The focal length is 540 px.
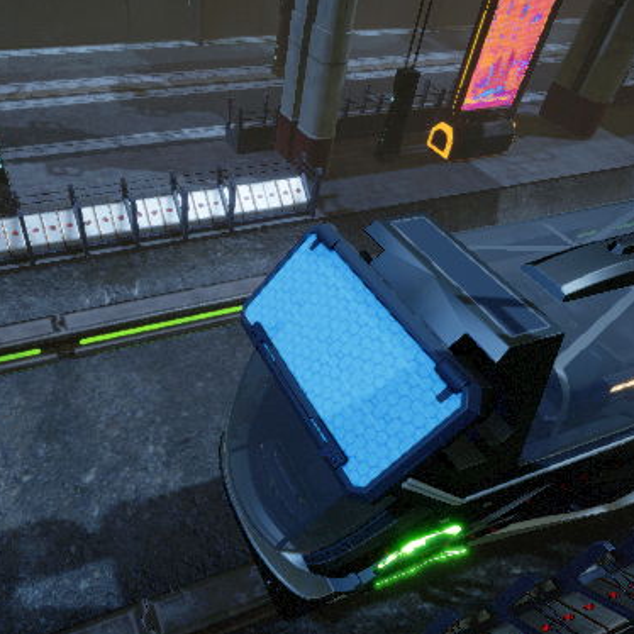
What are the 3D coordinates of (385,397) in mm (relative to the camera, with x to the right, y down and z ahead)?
(532, 686, 4526)

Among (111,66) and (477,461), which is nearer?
(477,461)

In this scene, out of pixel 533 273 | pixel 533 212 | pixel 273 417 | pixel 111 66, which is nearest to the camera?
pixel 533 273

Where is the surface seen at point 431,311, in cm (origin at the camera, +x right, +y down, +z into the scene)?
(93, -1, 491)

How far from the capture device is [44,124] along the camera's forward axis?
17.1 meters

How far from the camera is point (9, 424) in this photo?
9591mm

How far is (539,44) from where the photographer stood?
18106 millimetres

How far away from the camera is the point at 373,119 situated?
1918cm

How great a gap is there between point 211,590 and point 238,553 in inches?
50.2

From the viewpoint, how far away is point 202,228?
535 inches

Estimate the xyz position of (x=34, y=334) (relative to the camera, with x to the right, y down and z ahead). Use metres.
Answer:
(-5.86, 0.36, 10.56)

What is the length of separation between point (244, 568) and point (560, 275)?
221 inches

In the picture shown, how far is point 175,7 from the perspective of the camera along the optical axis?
24175 millimetres

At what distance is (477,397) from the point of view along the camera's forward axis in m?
4.13

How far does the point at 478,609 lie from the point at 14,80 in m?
21.7

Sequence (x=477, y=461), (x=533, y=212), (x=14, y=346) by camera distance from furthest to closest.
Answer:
1. (x=533, y=212)
2. (x=14, y=346)
3. (x=477, y=461)

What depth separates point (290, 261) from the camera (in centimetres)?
571

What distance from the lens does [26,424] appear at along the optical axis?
31.7ft

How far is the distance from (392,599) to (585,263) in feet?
18.2

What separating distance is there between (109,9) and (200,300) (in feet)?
55.5

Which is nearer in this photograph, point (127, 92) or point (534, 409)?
point (534, 409)

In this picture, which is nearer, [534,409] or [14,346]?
[534,409]

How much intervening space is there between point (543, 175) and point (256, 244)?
9.90 meters
